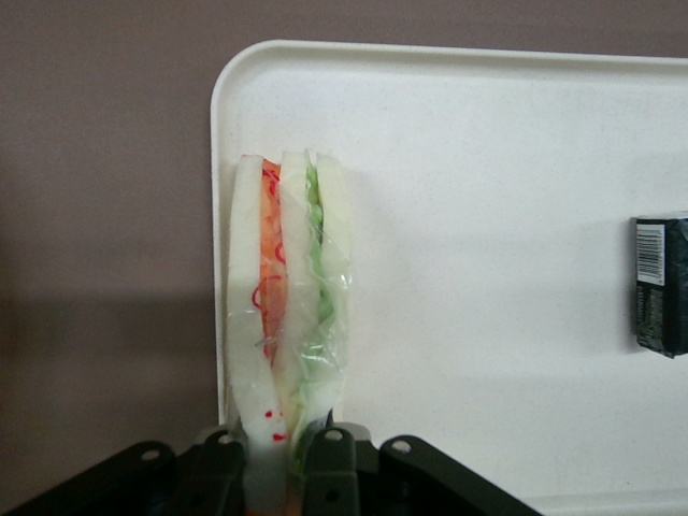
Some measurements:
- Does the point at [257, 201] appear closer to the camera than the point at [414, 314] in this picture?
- Yes
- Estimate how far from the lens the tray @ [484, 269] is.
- 22.9 cm
